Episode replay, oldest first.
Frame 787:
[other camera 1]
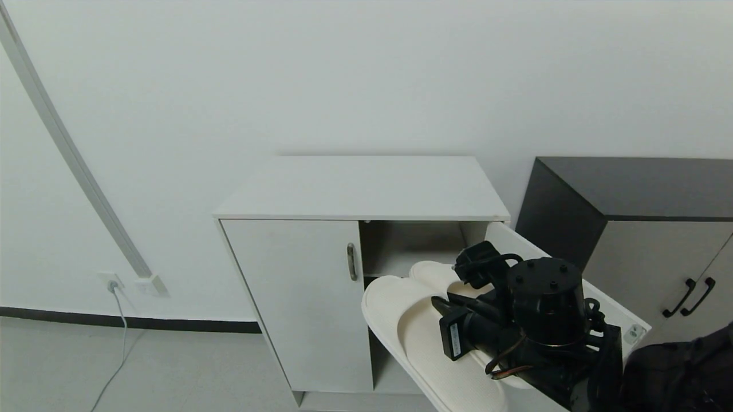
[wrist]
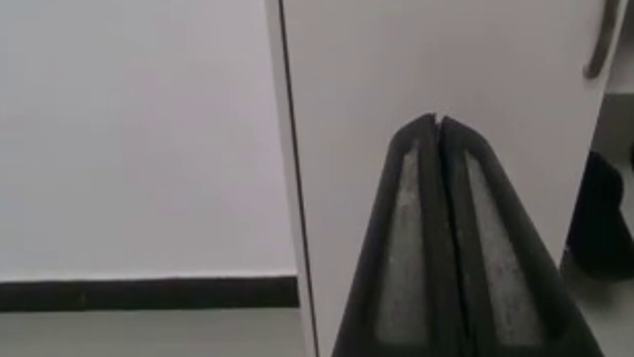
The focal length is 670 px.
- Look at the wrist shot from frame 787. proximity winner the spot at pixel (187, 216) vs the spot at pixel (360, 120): The spot at pixel (360, 120)
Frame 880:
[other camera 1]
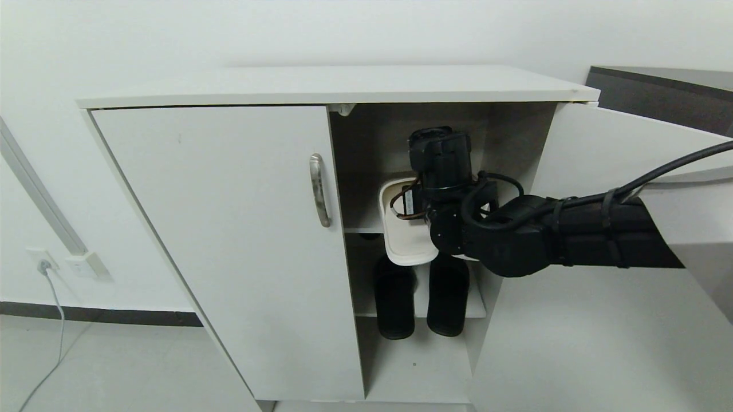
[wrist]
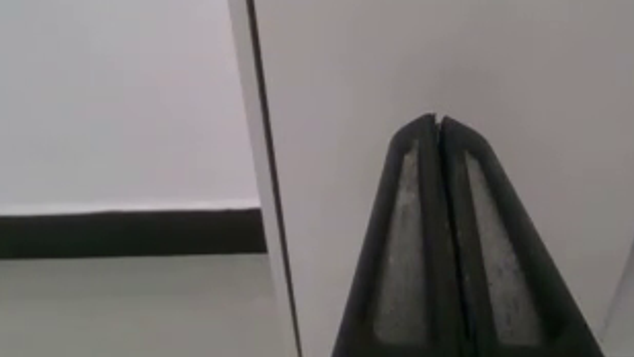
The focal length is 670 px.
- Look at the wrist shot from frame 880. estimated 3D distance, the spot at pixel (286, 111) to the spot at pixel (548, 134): 14.7 cm
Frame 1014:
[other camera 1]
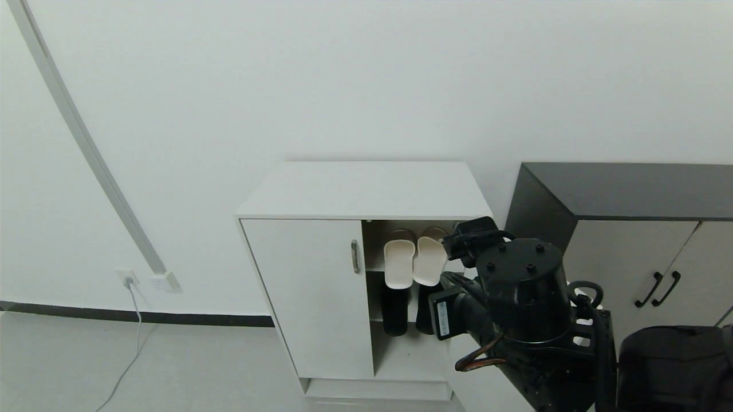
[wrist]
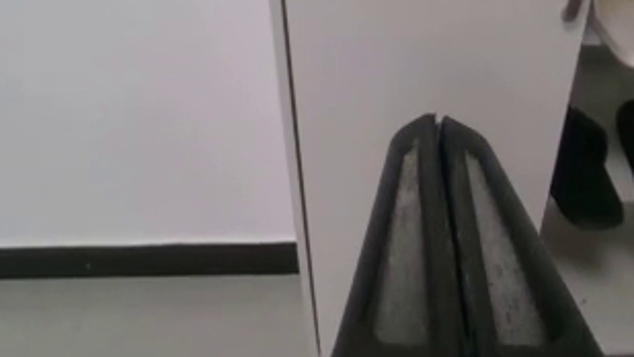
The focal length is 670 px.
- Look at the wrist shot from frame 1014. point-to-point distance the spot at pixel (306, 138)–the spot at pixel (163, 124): 38.9 cm
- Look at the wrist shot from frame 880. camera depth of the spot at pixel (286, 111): 35.6 cm
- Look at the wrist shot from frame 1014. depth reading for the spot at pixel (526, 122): 56.6 cm
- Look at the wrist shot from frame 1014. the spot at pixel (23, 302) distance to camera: 107.5 cm
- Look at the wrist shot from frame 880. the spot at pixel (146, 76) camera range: 66.3 cm
